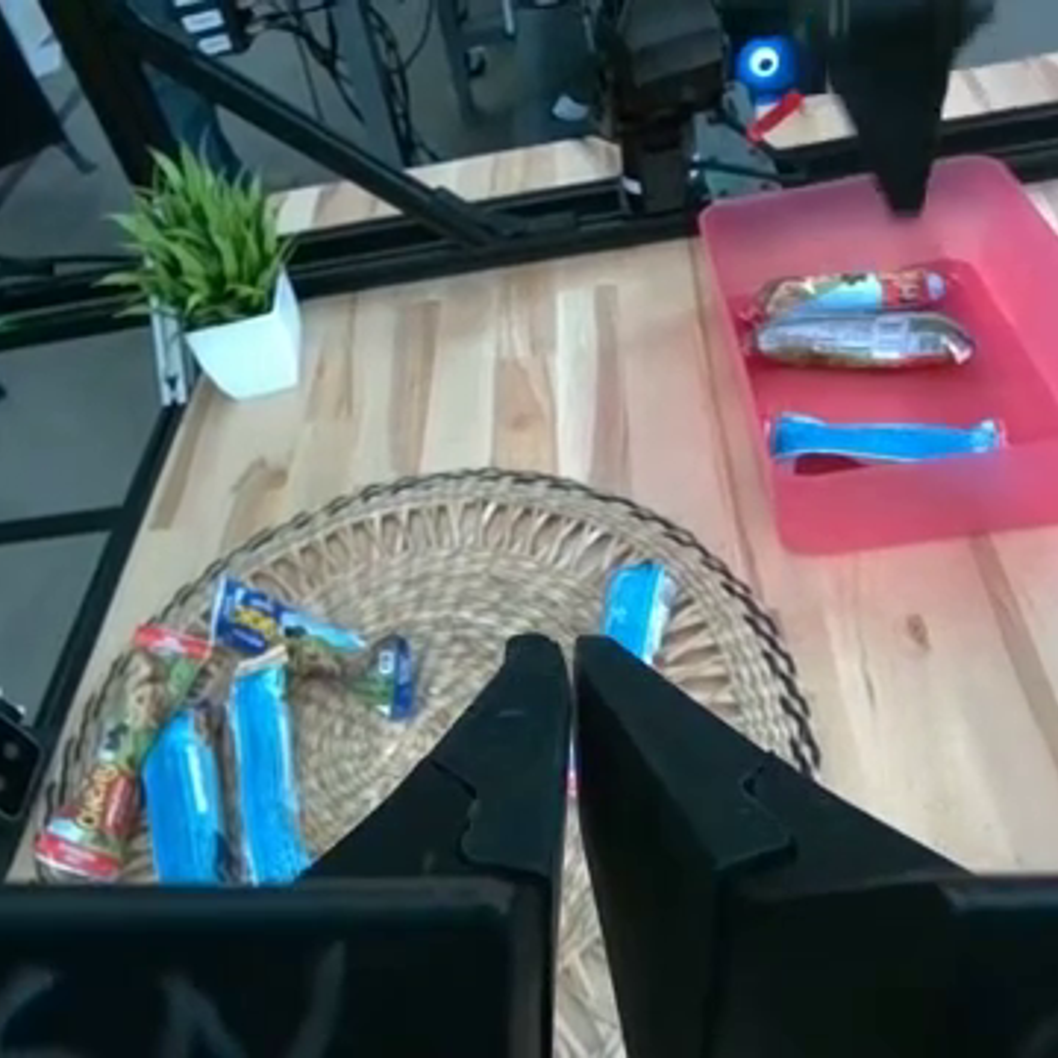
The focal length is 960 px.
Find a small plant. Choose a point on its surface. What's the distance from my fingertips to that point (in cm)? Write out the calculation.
Where the fingertips would meet: pixel (586, 685), depth ≈ 10.9 cm
Small plant: pixel (210, 245), depth ≈ 59.9 cm
Forward = object depth - fingertip depth = 59.9 - 10.9 = 49.0 cm
Right of the fingertips ≈ -18.9 cm
Down from the fingertips ≈ -19.2 cm
Total distance = √(forward² + right² + down²) = √(49.0² + (-18.9)² + (-19.2)²) = 55.9 cm
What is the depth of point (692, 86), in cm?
63.2
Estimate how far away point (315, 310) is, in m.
0.747
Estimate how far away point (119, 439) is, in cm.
206.3
